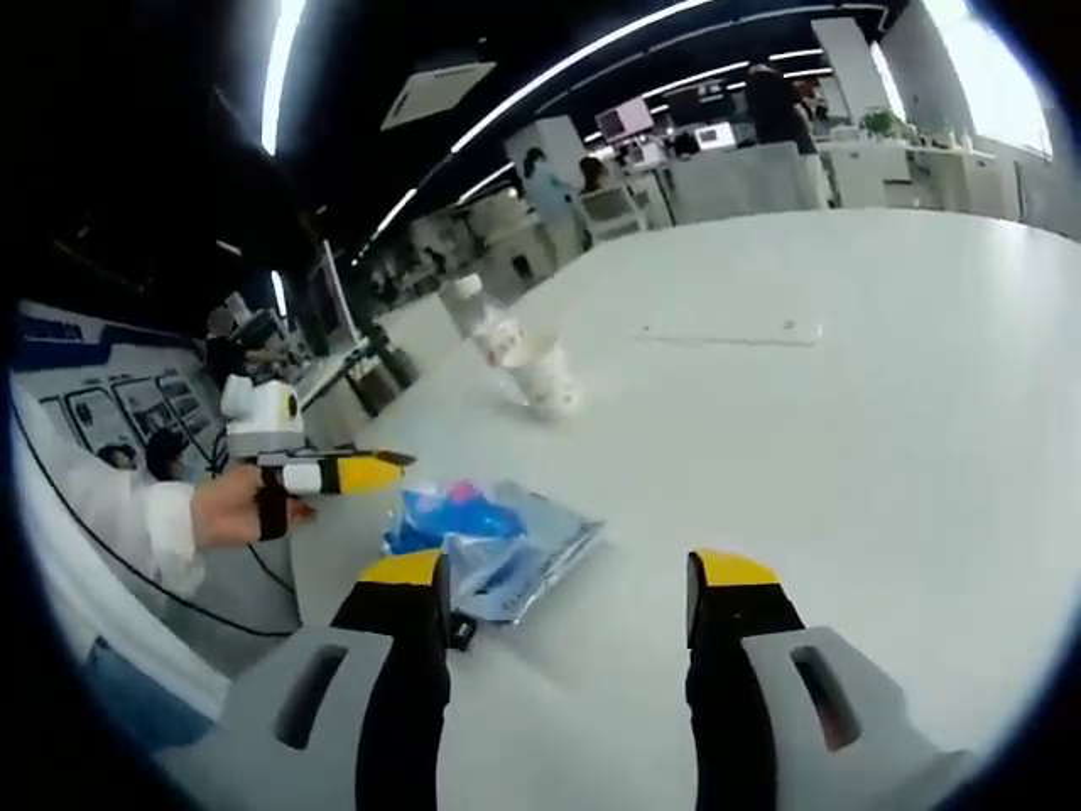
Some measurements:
Along its longest axis, the paper cup near 537,367 measures 4 inches.
The estimated width of the paper cup near 537,367 is 2 inches.
The paper cup near 537,367 lies at roughly 14 inches from the camera.
